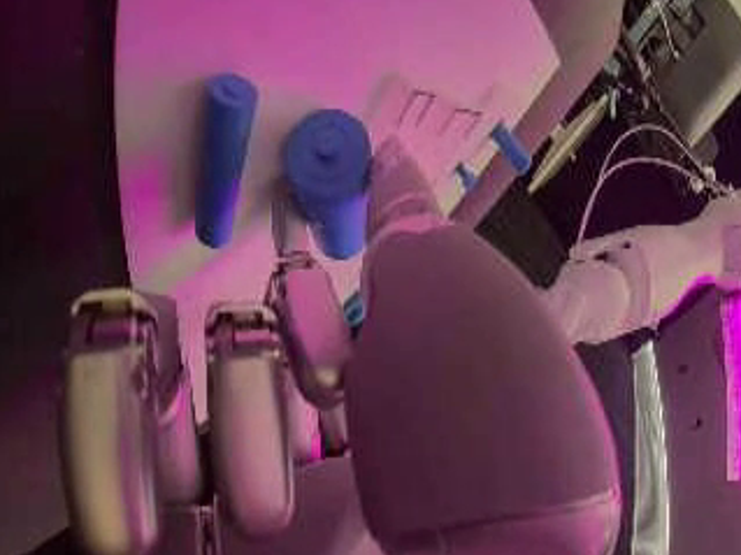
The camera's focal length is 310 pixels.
[request] In the real world, how long is the blue rod at (x=221, y=159)? I need it in inches.
[reply] roughly 1.9 inches
[request] Give me the depth of the blue rod at (x=221, y=159). I need it in inches.
[reply] roughly 3.1 inches
